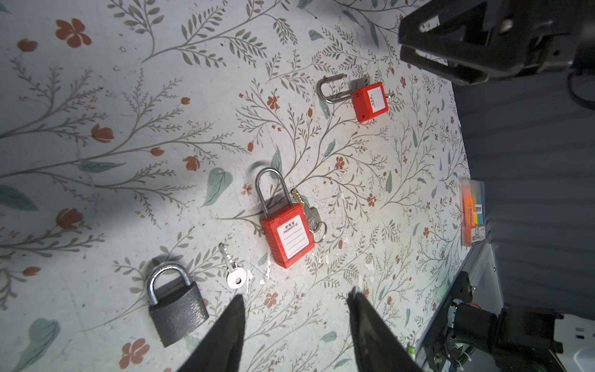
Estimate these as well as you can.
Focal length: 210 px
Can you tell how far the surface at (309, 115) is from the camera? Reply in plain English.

The camera is 239 mm from the surface at (309, 115).

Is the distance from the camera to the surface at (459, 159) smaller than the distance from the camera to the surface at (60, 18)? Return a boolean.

False

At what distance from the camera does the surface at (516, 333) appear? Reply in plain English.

It's about 309 mm away.

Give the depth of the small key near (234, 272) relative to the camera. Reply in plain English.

Roughly 184 mm.

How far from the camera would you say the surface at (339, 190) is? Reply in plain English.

It's about 261 mm away.

